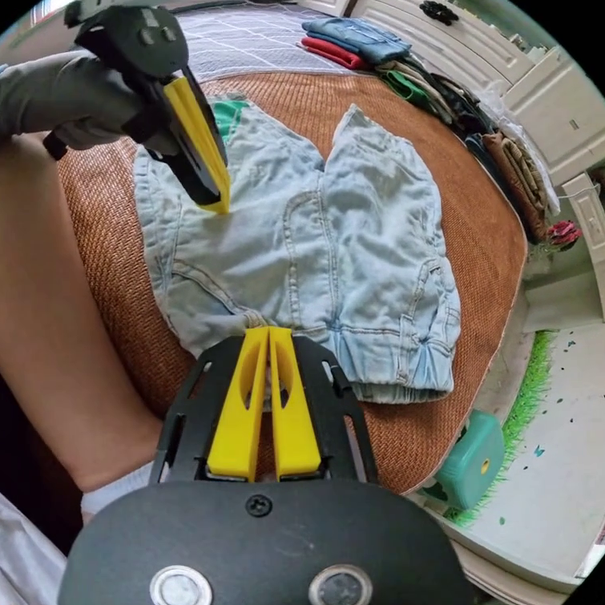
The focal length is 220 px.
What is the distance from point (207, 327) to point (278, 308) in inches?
2.30

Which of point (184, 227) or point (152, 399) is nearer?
point (152, 399)

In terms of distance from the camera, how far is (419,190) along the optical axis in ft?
1.02

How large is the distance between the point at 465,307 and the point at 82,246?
0.47 metres

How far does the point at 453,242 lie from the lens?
0.31 metres

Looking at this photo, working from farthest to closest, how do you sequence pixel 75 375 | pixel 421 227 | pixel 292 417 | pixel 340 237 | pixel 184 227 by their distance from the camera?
pixel 421 227 > pixel 340 237 > pixel 184 227 > pixel 75 375 > pixel 292 417

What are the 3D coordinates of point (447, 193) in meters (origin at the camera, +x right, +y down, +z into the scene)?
(0.272, -0.209, 0.354)

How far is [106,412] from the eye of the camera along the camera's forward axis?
99mm

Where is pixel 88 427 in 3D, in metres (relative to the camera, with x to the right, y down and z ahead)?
(-0.136, 0.075, 0.085)

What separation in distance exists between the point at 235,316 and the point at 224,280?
0.107 ft

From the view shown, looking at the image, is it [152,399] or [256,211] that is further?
[256,211]

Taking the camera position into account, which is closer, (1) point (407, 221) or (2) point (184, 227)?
(2) point (184, 227)

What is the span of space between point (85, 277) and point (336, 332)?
23.3cm

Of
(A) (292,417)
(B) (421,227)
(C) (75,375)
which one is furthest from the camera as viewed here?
(B) (421,227)

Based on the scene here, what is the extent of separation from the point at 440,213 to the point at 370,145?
0.489 ft

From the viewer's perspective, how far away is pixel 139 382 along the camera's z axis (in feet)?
0.46

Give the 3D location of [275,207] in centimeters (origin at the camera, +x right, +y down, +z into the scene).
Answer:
(-2.4, -9.2, 20.9)

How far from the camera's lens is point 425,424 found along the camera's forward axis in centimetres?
20.9

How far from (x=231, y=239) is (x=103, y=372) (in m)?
0.15

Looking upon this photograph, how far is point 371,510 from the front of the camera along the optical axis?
0.124 feet

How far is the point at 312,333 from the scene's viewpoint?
0.18 meters

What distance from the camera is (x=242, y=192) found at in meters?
0.21

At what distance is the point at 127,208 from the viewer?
17.2cm
